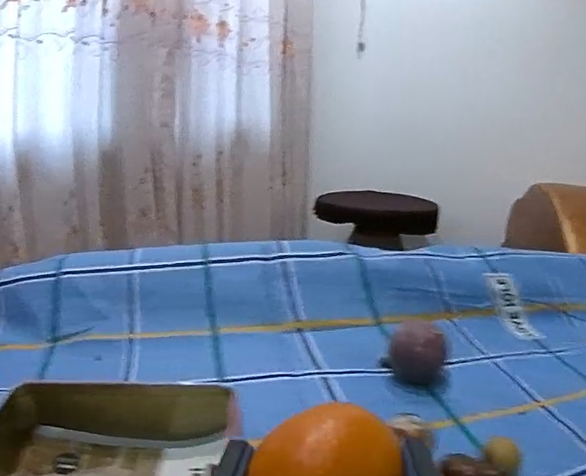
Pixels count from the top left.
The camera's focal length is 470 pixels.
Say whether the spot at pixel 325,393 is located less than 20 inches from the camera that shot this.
Yes

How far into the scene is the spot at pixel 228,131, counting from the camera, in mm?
The camera is 1980 millimeters from the spot at pixel 228,131.

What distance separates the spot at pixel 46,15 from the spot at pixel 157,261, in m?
Roughly 1.032 meters.

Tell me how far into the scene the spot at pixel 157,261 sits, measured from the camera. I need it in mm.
The camera is 459 millimeters from the spot at pixel 157,261.

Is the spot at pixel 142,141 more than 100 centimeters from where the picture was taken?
Yes

